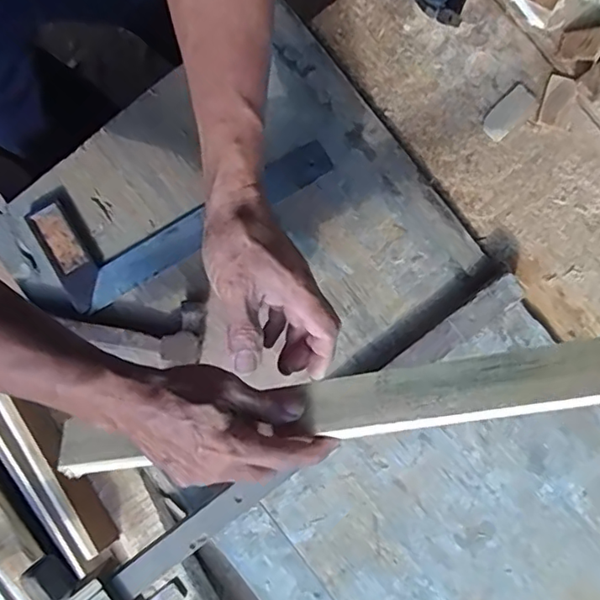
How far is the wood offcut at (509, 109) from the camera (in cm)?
56.9
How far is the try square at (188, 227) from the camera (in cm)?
57.8
